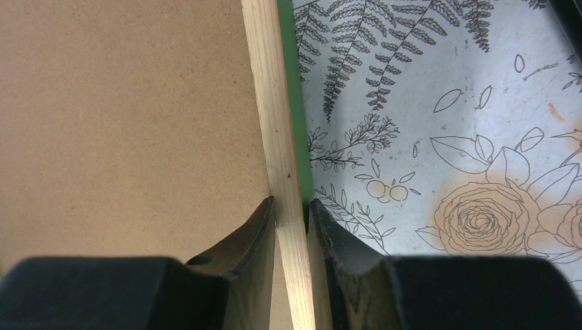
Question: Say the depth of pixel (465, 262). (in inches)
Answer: Approximately 1.3 in.

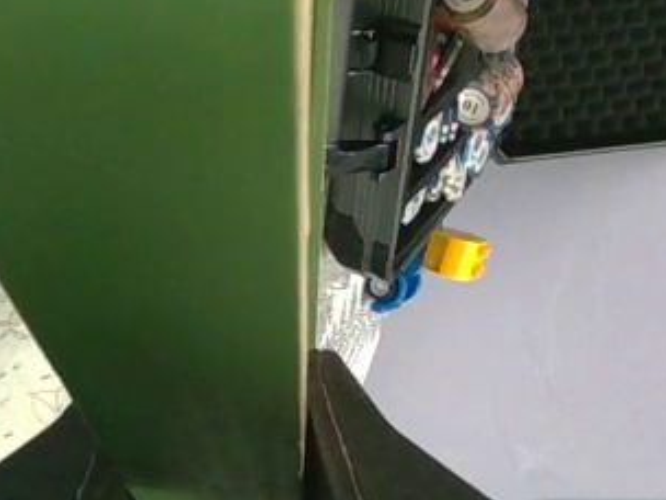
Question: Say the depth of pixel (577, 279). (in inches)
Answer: Approximately 35.3 in.

